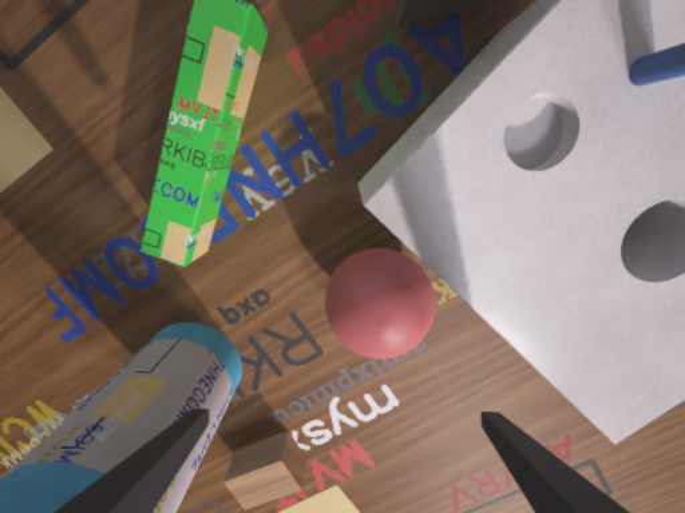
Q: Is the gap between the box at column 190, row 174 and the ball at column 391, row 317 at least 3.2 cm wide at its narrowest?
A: Yes
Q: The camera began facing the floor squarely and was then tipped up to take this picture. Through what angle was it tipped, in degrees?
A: 17
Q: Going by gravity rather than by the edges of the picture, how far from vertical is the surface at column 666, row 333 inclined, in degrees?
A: 90
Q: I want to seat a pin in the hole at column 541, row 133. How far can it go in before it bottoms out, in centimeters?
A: 0.6
